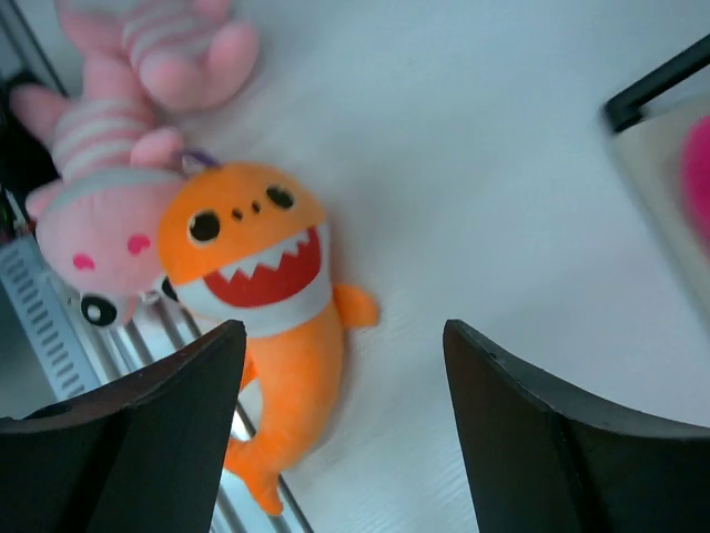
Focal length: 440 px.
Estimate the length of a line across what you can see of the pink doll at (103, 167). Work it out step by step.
Real size: about 19.2 cm
Opposite edges: (86, 59), (127, 318)
Size in pixels = sqrt((127 - 86)^2 + (318 - 59)^2) = 262 px
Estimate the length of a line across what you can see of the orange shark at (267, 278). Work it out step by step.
Real size: about 18.6 cm
Opposite edges: (232, 163), (317, 438)
Size in pixels = sqrt((317 - 232)^2 + (438 - 163)^2) = 288 px
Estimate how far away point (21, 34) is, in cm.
40.8
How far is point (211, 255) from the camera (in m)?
0.251
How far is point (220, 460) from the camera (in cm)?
12.1
